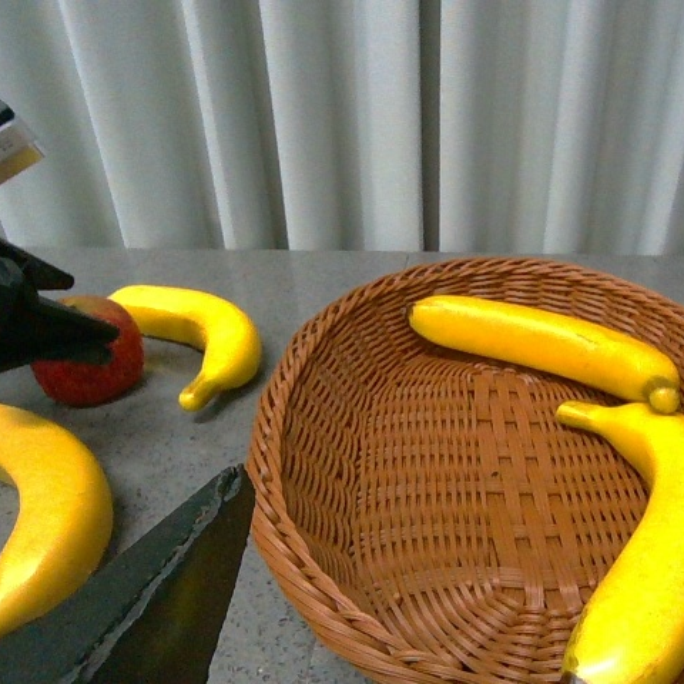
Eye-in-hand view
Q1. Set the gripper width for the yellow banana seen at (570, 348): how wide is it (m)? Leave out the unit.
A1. 0.039

